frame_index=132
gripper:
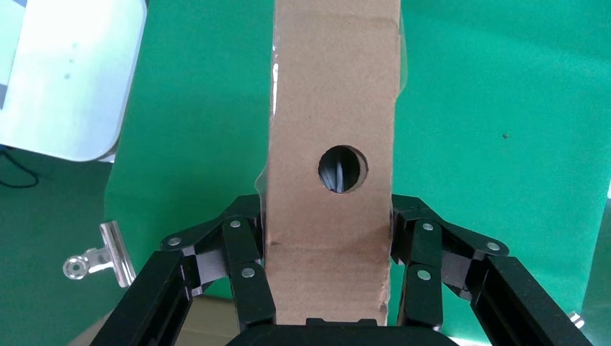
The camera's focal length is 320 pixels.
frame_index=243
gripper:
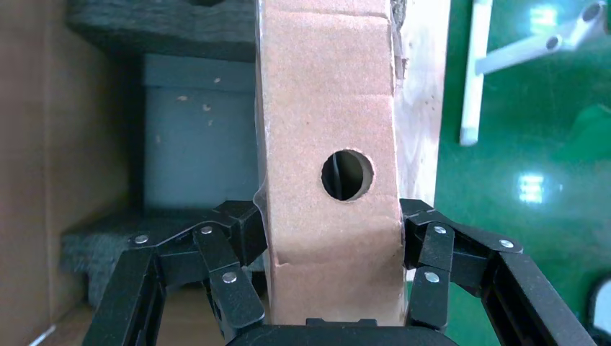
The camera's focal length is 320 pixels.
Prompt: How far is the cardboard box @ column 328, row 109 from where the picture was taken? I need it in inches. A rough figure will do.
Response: 5 inches

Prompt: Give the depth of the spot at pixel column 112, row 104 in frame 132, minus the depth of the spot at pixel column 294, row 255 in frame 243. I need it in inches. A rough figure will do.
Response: 25 inches

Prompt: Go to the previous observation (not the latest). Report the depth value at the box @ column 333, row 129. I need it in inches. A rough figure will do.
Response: 5 inches

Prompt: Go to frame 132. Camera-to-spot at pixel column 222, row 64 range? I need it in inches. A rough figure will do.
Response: 16 inches

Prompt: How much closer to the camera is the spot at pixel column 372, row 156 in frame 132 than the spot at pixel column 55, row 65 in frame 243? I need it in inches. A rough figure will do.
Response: 8 inches

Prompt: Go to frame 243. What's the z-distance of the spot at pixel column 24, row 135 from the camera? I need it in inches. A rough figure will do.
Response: 11 inches

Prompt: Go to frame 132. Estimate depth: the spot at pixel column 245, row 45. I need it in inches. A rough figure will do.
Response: 16 inches

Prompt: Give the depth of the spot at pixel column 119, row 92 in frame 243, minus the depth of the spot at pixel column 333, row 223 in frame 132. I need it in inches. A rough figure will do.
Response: 11 inches

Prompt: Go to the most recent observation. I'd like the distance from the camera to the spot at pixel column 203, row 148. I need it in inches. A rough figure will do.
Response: 17 inches

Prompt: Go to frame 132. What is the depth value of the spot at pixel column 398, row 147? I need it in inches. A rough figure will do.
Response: 16 inches

